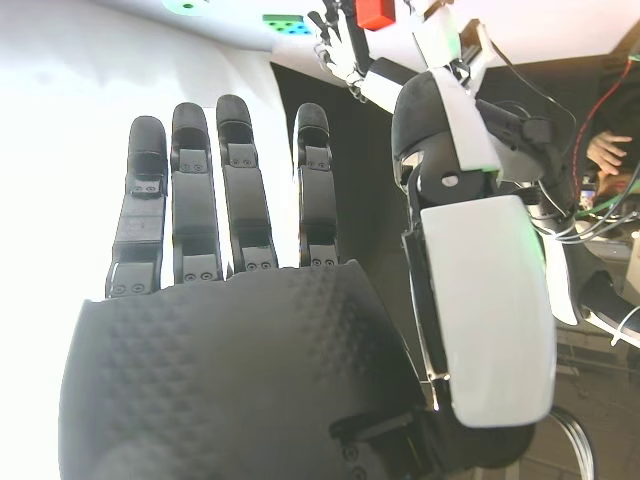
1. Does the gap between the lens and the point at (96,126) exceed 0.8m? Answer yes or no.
No
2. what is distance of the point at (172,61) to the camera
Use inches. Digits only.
17.7
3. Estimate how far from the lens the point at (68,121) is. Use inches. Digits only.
14.2
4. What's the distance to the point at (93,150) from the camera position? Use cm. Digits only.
37.8
